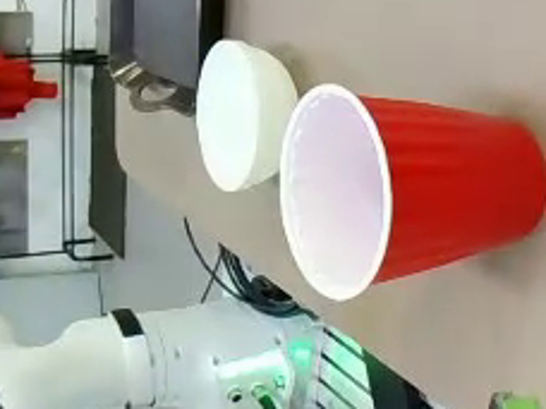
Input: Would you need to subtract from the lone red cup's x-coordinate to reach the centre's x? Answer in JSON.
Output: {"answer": "yes"}
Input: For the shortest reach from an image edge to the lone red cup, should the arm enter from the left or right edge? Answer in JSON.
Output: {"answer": "right"}
